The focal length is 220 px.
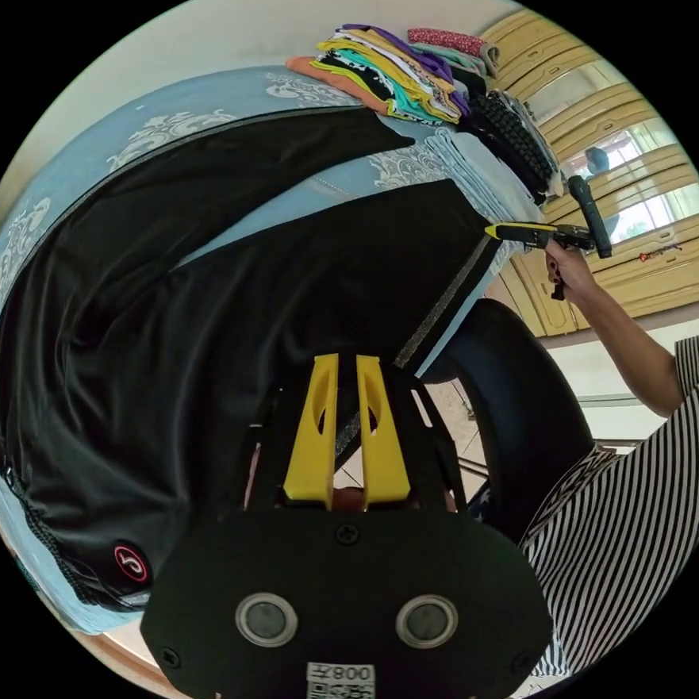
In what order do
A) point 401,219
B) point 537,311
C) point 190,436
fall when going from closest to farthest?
point 190,436 < point 401,219 < point 537,311

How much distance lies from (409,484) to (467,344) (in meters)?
0.340

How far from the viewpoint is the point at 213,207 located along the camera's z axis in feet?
0.672

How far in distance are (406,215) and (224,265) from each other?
270mm

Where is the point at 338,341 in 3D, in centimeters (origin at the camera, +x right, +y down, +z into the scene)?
(-1.1, -0.8, 22.5)

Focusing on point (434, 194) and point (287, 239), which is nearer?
point (287, 239)

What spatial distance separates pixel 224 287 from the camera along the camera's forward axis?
19.5 centimetres

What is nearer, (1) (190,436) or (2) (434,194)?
(1) (190,436)

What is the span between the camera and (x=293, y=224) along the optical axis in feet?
0.786

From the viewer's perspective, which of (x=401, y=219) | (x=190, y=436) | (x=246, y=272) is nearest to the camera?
(x=190, y=436)

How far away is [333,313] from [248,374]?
0.103 meters

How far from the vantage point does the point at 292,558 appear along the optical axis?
37mm

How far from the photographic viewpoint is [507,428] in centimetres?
28.5

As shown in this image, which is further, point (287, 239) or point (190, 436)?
point (287, 239)

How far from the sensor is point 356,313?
0.781 ft

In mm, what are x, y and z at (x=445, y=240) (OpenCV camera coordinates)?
(156, -180, 326)

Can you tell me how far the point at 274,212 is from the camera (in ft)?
0.782

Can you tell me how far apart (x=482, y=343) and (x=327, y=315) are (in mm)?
261

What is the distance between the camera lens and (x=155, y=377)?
15.9 cm

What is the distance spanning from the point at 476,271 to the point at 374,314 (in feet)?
0.752

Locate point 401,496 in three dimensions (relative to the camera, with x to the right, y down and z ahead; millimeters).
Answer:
(16, 44, 58)

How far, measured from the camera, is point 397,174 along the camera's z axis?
13.43 inches

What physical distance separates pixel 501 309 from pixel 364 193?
0.287m
